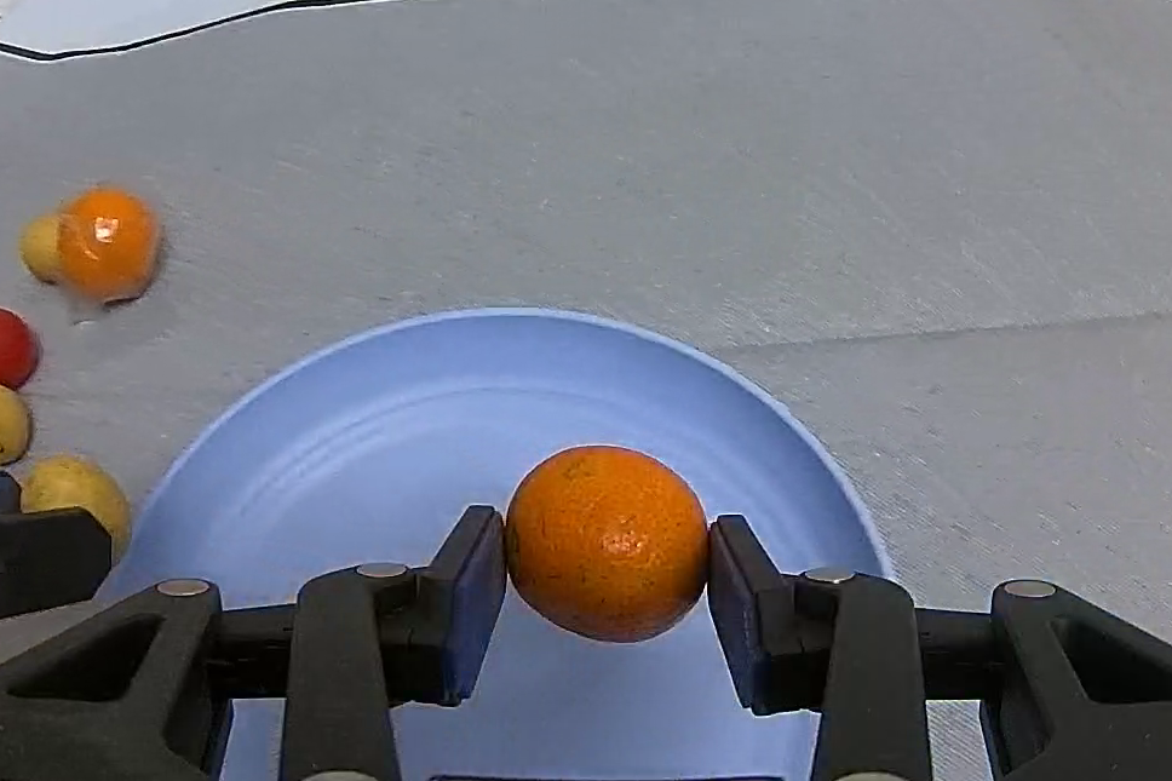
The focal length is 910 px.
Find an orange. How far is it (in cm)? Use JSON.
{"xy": [608, 545], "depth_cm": 13.4}
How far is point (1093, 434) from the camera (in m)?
0.245
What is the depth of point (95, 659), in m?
0.075
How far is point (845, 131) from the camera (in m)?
0.324
